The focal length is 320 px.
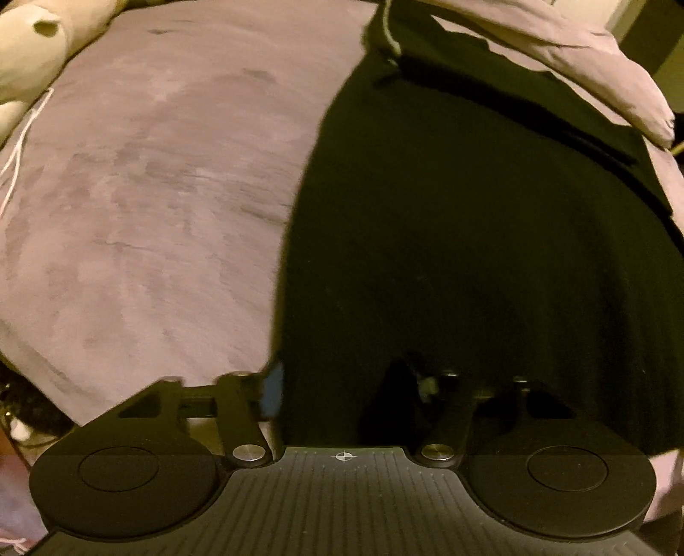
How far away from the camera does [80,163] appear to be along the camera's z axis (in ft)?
0.58

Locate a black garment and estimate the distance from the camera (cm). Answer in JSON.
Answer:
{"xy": [470, 256], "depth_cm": 17.4}

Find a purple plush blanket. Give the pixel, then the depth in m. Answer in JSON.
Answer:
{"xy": [149, 192], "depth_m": 0.176}

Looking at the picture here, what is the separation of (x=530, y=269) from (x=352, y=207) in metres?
0.12

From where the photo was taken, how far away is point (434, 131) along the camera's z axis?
216 mm

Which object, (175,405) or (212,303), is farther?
(212,303)

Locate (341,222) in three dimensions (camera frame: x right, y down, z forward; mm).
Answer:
(0, -33, 171)

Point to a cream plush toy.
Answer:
[30,46]

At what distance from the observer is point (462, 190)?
0.637 feet

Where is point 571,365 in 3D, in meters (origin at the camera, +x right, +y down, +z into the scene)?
(0.147, 0.052, 0.163)

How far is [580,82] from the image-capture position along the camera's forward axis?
18.78 inches

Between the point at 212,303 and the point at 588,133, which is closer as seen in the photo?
the point at 212,303

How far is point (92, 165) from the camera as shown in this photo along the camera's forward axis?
17.8 cm

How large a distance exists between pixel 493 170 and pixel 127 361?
0.885 feet

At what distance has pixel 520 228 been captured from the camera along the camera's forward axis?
0.631ft

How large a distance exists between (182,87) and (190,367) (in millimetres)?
239

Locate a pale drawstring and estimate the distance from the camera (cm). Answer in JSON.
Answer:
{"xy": [391, 38], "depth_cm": 27.1}

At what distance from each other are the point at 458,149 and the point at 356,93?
0.291 feet

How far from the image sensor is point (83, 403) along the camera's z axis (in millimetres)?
129

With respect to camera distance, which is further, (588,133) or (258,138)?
(588,133)

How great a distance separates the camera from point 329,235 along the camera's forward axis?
16.8 centimetres
